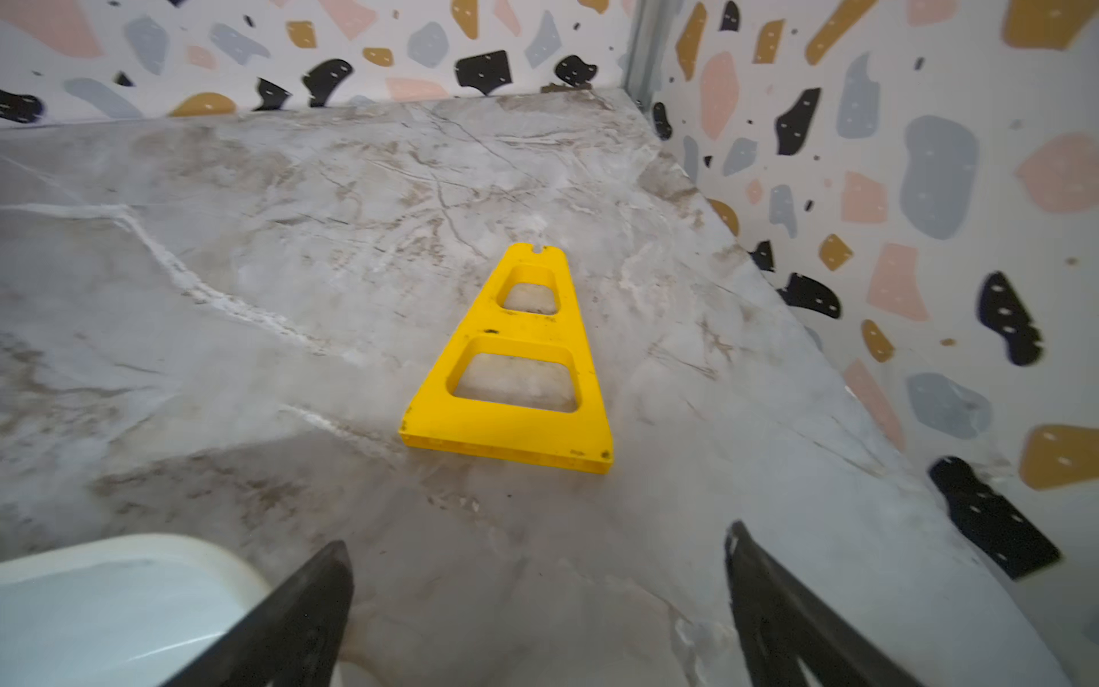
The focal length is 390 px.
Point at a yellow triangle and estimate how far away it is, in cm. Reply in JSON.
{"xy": [448, 423], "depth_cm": 17.3}
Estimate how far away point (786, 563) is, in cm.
16.6
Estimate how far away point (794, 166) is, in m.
0.285
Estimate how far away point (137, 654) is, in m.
0.131
